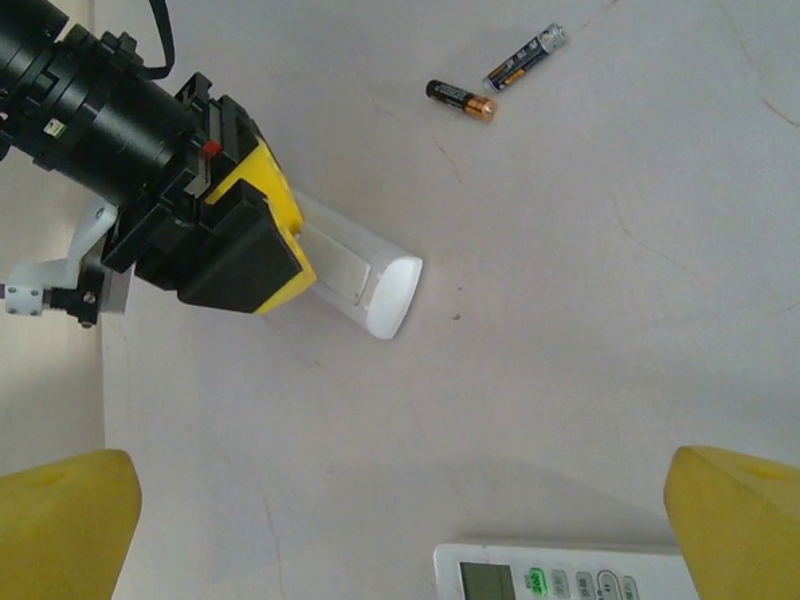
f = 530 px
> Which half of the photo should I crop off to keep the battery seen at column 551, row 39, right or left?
left
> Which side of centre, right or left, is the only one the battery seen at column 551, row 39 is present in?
right
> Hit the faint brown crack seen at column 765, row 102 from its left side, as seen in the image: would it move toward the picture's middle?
no
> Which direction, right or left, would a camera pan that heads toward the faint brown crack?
right
